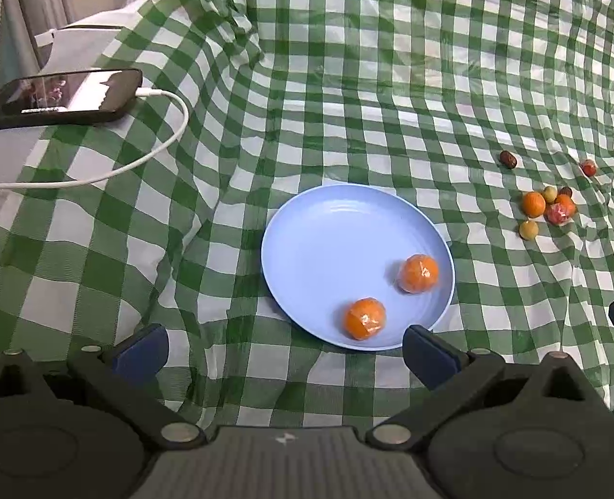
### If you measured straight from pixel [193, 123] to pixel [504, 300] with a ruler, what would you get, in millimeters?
409 mm

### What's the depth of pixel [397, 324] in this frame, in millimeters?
338 mm

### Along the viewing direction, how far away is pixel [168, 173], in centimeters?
31 cm

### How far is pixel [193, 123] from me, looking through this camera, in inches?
15 in

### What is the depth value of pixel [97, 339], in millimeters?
180 mm

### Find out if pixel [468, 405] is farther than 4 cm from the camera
Yes

